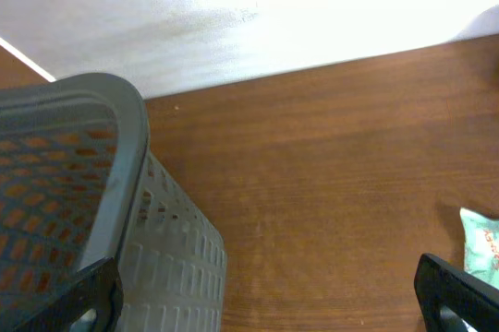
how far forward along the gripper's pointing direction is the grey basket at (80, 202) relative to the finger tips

Approximately 25.7 cm

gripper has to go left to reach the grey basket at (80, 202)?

Yes

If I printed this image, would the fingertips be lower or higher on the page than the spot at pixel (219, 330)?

Higher

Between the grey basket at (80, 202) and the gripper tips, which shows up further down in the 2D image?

The gripper tips

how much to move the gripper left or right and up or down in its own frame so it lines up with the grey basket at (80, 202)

24.6 cm to the left, 14.1 cm down

